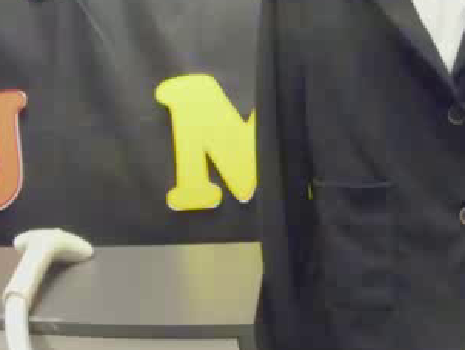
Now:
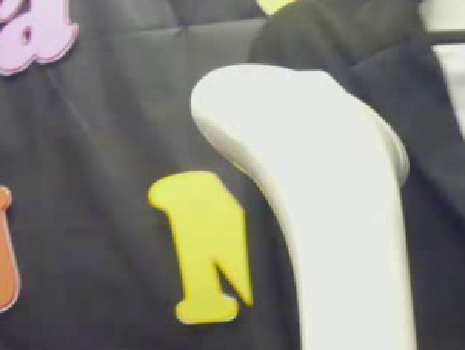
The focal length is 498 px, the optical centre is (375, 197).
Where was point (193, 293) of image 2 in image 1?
[184, 182]
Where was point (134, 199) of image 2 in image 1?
[141, 98]
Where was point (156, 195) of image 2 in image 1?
[161, 93]
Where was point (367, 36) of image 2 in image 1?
out of view
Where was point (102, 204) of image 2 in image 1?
[111, 102]
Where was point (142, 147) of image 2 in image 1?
[153, 56]
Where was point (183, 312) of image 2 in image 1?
[174, 199]
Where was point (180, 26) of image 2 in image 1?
out of view
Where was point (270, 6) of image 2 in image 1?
out of view
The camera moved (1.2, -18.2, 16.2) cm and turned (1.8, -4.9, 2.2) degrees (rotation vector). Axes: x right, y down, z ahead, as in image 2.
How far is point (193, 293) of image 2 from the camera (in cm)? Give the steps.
Same point in image 1: (184, 182)
Lens distortion: too large to triangulate
Depth ≈ 81.4 cm
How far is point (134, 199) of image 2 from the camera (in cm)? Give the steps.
Same point in image 1: (141, 98)
Lens distortion: too large to triangulate
Depth ≈ 78.5 cm
